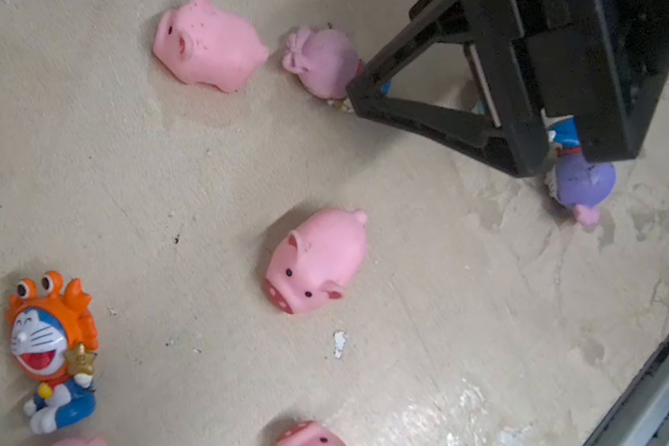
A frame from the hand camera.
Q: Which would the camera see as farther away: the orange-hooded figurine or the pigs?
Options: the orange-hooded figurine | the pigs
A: the pigs
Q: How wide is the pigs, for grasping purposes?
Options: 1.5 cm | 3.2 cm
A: 3.2 cm
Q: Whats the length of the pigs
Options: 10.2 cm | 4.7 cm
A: 4.7 cm
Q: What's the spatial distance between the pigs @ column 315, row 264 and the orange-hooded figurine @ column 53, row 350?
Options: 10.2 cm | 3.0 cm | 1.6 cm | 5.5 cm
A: 10.2 cm
